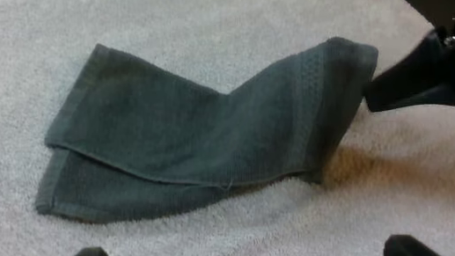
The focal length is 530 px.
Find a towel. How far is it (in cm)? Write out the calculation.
Pixel: (149, 142)
Endpoints: (46, 135), (348, 126)
Apparent span = sqrt((348 - 46)^2 + (135 - 126)^2) = 302 px
Real span: about 25.5 cm
Depth = focal length * real span / apparent span = 530 * 25.5 / 302 = 44.8 cm
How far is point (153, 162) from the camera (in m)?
0.444
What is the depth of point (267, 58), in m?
0.573
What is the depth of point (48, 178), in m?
0.410
